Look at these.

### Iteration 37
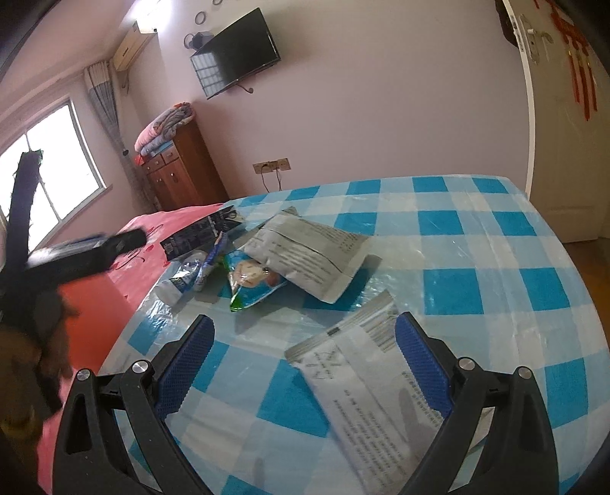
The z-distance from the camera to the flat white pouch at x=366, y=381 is 12.8 cm.
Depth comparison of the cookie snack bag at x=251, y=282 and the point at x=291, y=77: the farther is the point at x=291, y=77.
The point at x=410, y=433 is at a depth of 9.6 cm.

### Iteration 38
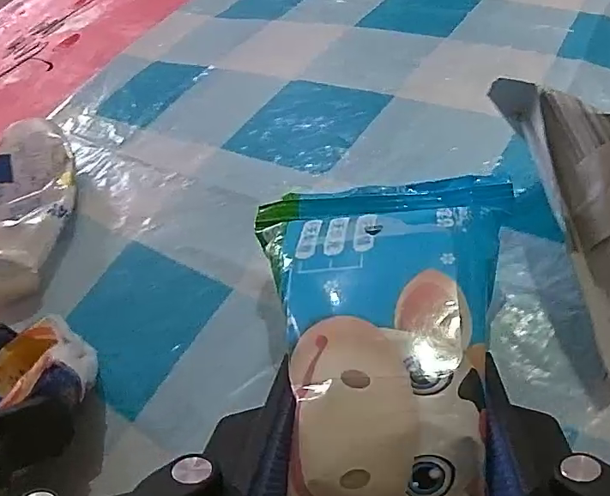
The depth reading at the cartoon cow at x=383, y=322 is 10.4 cm.
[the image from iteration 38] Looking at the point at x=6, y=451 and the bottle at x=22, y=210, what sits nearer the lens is the point at x=6, y=451.
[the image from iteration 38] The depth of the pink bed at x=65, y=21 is 86.0 cm.

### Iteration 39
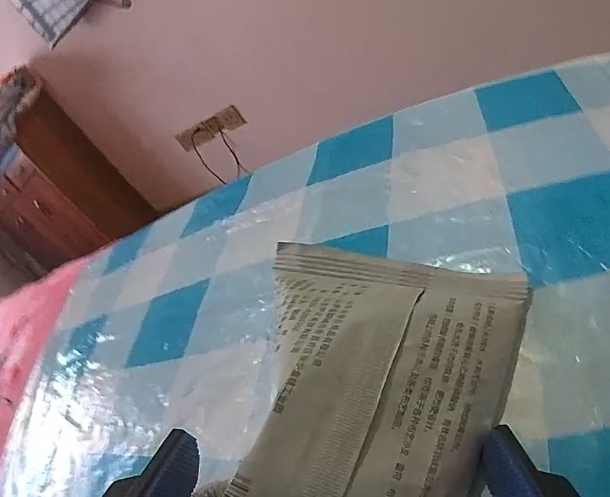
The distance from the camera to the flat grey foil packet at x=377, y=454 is 10.9 cm.
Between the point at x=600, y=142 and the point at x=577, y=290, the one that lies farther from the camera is the point at x=600, y=142.
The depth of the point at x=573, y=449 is 9.2 cm.

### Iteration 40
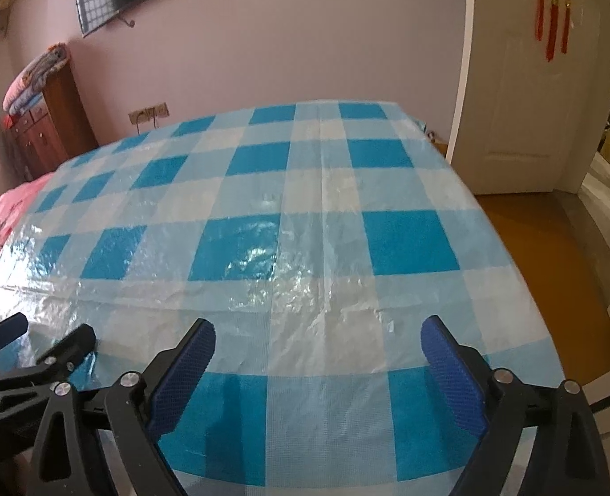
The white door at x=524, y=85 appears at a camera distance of 62.4 cm.
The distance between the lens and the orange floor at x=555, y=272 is 75.8 cm.
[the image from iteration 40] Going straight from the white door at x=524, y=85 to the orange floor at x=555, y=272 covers 74.7 cm.
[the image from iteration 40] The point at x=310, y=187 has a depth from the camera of 20.5 cm.
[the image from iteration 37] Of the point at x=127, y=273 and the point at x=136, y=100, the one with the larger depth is the point at x=136, y=100.
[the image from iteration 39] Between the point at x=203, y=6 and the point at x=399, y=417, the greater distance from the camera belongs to the point at x=203, y=6.
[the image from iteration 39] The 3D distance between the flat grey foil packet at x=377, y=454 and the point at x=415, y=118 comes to 21.1 cm.
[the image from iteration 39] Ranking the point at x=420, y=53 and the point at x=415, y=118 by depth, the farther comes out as the point at x=420, y=53.
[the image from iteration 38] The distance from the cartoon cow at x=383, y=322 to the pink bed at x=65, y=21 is 99.4 cm.
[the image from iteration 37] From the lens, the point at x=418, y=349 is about 8.5 cm away.
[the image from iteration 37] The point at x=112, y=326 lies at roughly 26.1 cm from the camera.
